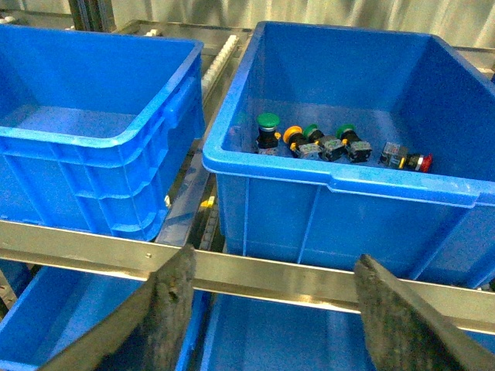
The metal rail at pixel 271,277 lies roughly 27.2 cm from the fingertips.
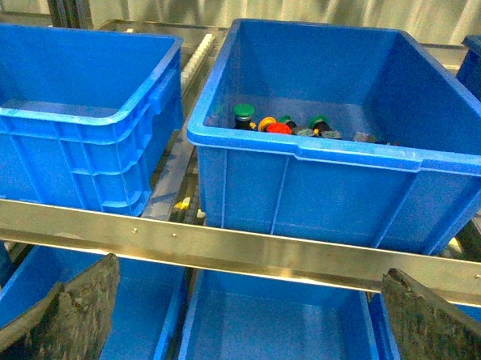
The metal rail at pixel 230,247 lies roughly 30.2 cm from the fingertips.
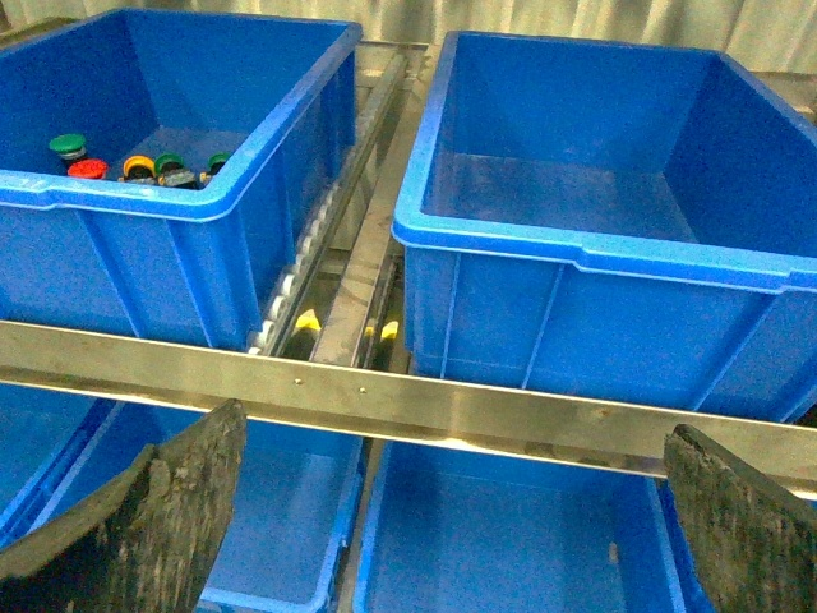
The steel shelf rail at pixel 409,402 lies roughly 29.0 cm from the fingertips.
